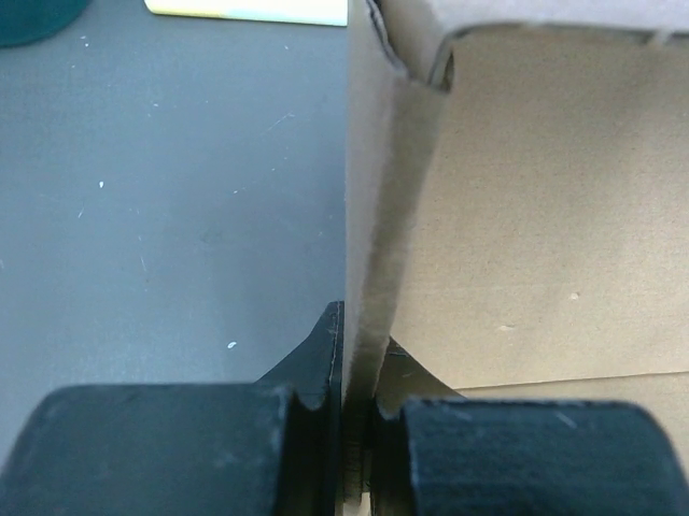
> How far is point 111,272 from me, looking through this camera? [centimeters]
20.4cm
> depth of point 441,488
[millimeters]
29mm
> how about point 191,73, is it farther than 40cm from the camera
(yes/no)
no
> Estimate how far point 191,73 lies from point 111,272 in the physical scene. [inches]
4.6in
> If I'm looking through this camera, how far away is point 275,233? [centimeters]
21.7cm
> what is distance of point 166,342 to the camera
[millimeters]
199mm
